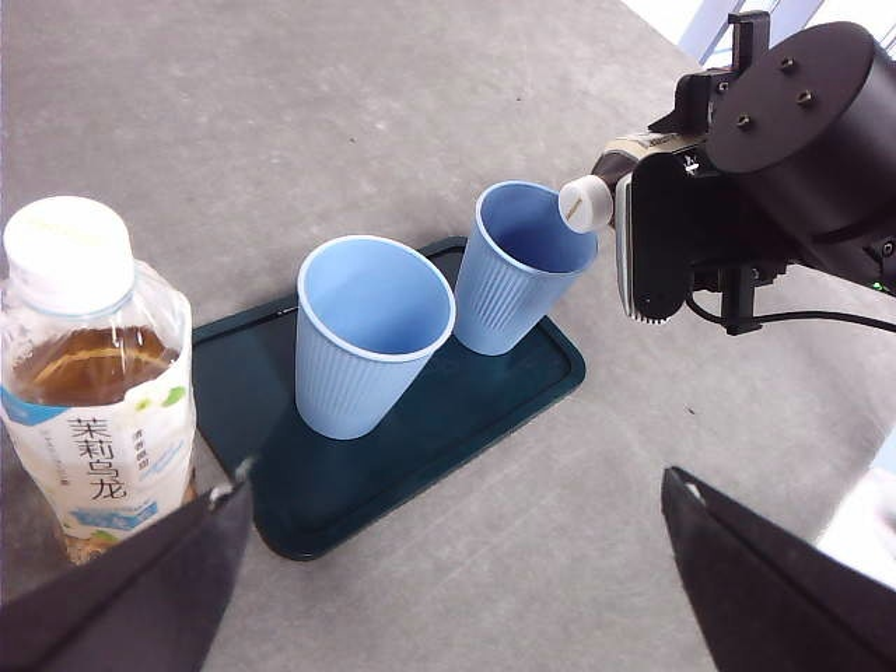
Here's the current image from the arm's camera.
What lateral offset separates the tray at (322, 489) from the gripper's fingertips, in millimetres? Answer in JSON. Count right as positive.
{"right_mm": -80}
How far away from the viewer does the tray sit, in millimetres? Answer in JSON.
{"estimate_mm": 372}
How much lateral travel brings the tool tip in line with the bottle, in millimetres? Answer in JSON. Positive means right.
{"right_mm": -111}
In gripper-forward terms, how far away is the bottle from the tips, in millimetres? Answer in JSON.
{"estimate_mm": 70}
